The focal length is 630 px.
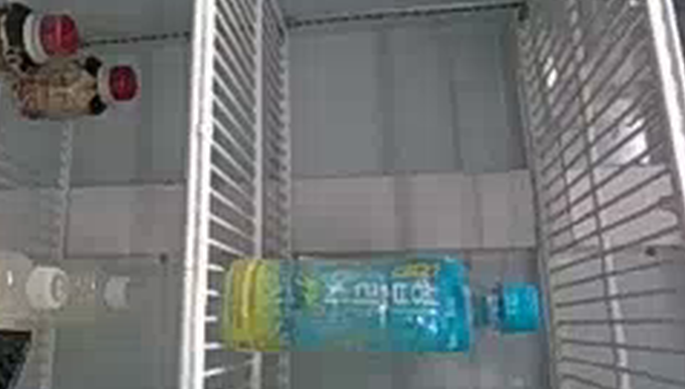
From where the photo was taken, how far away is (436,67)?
0.763 metres

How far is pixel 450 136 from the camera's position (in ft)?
2.455

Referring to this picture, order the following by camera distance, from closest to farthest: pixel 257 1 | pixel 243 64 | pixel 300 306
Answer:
pixel 300 306 < pixel 243 64 < pixel 257 1

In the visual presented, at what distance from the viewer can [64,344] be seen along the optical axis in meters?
0.730

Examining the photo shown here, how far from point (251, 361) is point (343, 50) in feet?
1.313

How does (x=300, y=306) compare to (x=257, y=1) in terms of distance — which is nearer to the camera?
(x=300, y=306)

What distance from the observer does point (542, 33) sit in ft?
2.163

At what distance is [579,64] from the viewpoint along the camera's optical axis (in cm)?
54.7

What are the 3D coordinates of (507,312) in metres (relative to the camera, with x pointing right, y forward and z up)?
(0.104, 0.427, -0.075)

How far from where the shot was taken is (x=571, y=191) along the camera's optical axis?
65.1 centimetres

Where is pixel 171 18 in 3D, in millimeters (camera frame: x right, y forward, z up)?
(-207, 724, 212)

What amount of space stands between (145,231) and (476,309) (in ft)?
1.449

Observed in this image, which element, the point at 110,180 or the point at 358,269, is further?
the point at 110,180

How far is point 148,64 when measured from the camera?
77.9 cm

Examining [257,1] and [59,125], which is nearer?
[257,1]

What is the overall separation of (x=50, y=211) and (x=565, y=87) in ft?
1.942

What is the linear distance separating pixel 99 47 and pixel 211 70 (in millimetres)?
453

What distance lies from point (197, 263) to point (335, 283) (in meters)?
0.096

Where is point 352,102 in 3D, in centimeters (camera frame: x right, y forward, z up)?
(1.0, 76.1, 11.2)

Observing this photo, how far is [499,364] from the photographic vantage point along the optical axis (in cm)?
70.7

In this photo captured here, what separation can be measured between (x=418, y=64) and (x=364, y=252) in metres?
0.237

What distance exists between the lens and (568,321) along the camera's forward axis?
0.613 m

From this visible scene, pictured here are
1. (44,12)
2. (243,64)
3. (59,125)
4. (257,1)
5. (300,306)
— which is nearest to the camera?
(300,306)
